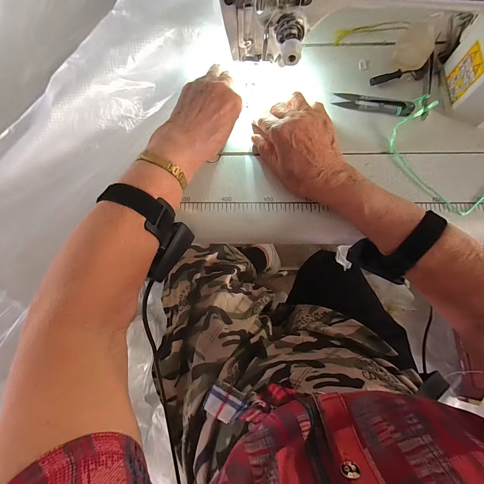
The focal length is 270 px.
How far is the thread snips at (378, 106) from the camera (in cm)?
34.5
